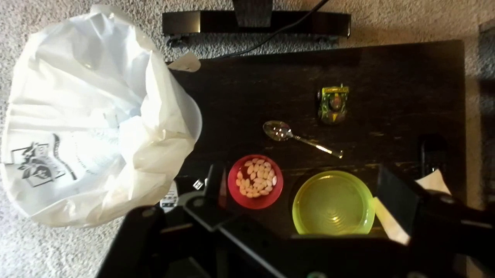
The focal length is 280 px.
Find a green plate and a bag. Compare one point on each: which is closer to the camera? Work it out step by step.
Green plate: at (334, 205), depth ~ 65.7 cm
Bag: at (97, 127), depth ~ 47.8 cm
Compare the depths: 47.8 < 65.7
Closer to the camera: bag
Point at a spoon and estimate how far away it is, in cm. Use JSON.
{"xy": [301, 140], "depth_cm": 65.2}
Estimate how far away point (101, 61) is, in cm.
39.1
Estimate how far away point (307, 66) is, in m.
0.641
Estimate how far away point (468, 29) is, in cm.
100.5
